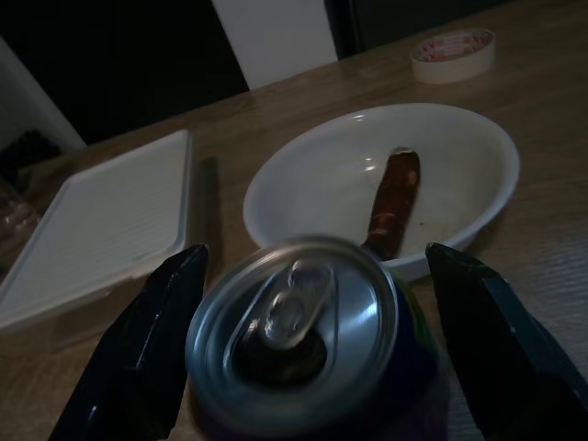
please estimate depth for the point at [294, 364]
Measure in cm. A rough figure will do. Depth: 7 cm.
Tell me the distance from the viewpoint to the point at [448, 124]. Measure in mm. It's roughly 258 mm from the lens.
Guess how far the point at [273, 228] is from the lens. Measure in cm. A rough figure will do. I'd estimate 26 cm.
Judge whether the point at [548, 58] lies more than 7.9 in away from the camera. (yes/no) Yes.
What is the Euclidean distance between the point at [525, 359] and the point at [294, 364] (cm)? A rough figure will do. 4 cm or so.
